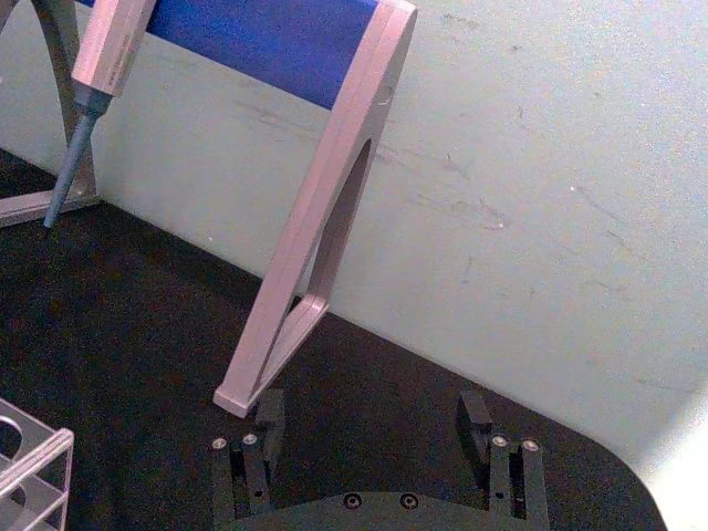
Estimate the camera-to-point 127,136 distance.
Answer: roughly 45.9 centimeters
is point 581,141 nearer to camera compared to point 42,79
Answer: yes
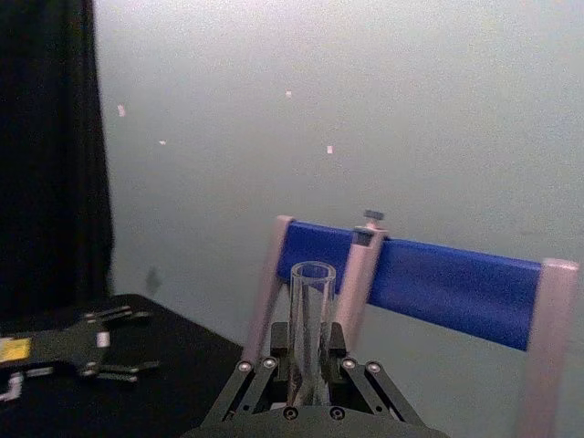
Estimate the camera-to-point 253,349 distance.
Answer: roughly 42.5 centimeters
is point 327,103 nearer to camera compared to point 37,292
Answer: yes
